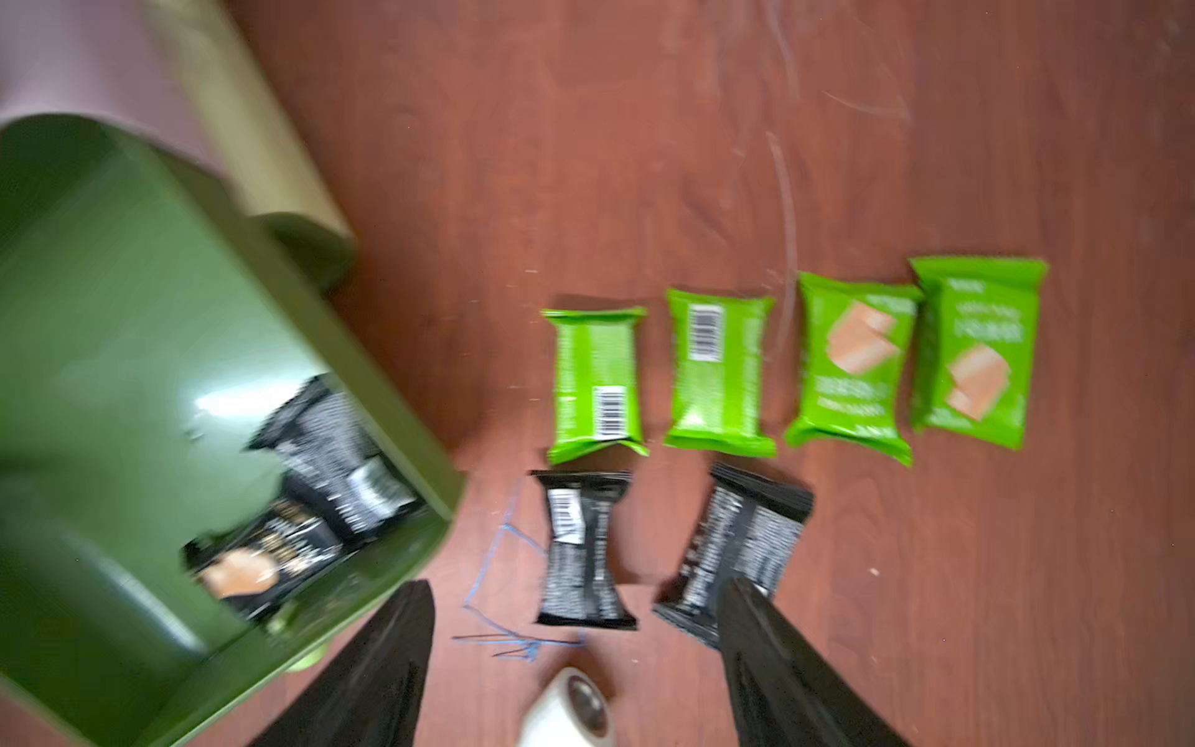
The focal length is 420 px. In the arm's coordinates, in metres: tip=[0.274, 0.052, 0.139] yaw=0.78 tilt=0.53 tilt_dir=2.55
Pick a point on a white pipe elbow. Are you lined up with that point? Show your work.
White pipe elbow: pixel (569, 711)
Going straight down, the gripper lands at: (607, 490)
Offset right in the picture ≈ -0.017 m
Offset up in the picture ≈ -0.096 m
Picture right, in the arm's axes = (cos(yaw), sin(yaw)) = (cos(0.78), sin(0.78)) = (0.711, 0.703)
Picture up, in the arm's axes = (-sin(yaw), cos(yaw)) = (-0.703, 0.711)
Move = offset right × picture right + offset up × picture up = -0.017 × (0.711, 0.703) + (-0.096) × (-0.703, 0.711) = (0.055, -0.080) m
New position = tip + move = (0.274, 0.052) + (0.055, -0.080) = (0.329, -0.028) m
Length of the move = √(0.055² + (-0.080)²) = 0.097 m
Lined up (within 0.02 m)? 0.097 ≥ 0.02, so no
